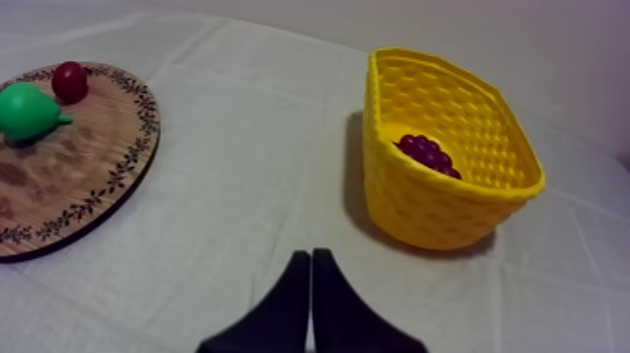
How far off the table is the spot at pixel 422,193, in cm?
8.1
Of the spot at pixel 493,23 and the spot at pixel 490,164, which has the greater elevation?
spot at pixel 493,23
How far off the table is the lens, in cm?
26.0
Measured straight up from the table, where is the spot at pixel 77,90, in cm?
1.6
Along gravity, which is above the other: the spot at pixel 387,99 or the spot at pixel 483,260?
spot at pixel 387,99
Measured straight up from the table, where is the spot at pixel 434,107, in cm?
4.7
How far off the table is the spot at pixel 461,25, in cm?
10.7
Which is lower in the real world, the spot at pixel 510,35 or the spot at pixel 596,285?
spot at pixel 596,285
